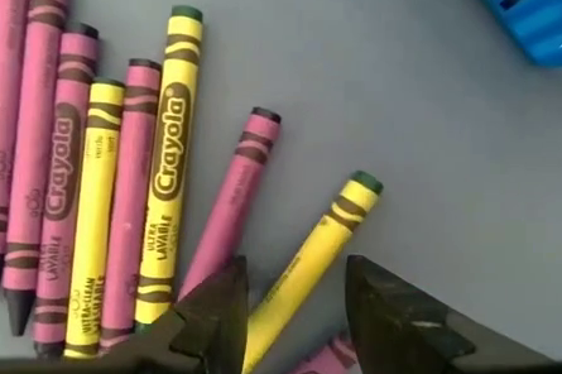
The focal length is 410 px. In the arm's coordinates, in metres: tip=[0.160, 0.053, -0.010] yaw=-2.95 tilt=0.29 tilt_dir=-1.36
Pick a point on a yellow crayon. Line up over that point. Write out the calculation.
Yellow crayon: pixel (303, 264)
Spot straight below the gripper: (301, 274)
Offset right in the picture ≈ 0.001 m
Offset up in the picture ≈ 0.003 m
Picture right, in the arm's axes = (cos(yaw), sin(yaw)) = (cos(-2.95), sin(-2.95)) = (-0.982, -0.190)
Picture up, in the arm's axes = (-sin(yaw), cos(yaw)) = (0.190, -0.982)
Move = offset right * picture right + offset up * picture up = 0.001 * (-0.982, -0.190) + 0.003 * (0.190, -0.982) = (0.000, -0.003) m
Goal = tip + move = (0.160, 0.053) + (0.000, -0.003) = (0.160, 0.050) m
Length of the move = sqrt(0.000^2 + (-0.003)^2) = 0.003 m
Lined up already (within 0.02 m)? 0.003 < 0.02, so yes
